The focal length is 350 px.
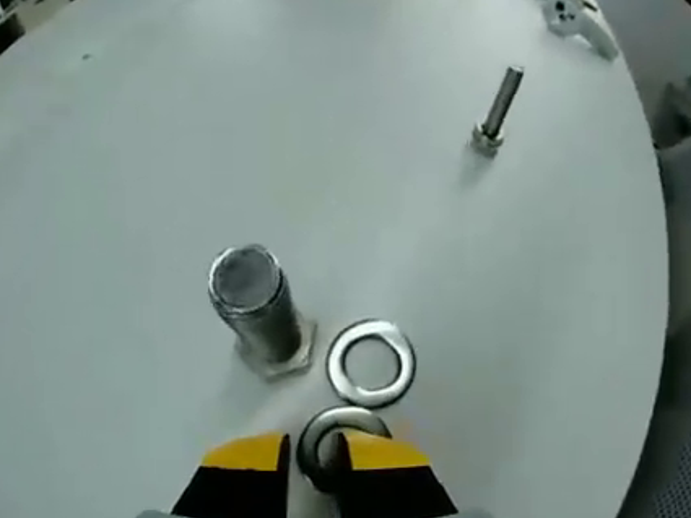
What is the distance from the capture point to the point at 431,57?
247mm

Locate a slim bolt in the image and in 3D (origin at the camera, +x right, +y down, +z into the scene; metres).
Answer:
(498,106), at (0.087, -0.085, 0.166)

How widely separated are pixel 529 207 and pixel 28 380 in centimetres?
29.1

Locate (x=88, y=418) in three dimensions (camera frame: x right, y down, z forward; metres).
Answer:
(-0.114, 0.071, 0.111)

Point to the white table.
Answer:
[173,98]

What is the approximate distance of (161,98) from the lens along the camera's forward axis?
8.31 inches

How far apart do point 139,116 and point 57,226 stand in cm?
10.0

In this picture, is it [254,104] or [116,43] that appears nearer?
[254,104]

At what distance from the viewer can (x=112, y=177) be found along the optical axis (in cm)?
17.4

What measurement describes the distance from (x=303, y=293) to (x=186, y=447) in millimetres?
82

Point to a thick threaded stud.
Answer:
[254, 304]

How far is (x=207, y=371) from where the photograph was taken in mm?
127

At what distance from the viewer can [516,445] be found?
0.389ft

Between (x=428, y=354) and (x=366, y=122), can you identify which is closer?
(x=428, y=354)

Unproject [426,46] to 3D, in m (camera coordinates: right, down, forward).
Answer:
(0.076, -0.188, 0.257)

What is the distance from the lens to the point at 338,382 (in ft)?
0.421

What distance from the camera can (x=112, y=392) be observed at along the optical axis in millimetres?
118

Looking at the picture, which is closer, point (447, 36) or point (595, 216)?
point (595, 216)

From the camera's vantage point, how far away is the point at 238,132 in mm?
191

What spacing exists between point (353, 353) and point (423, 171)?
0.106 meters
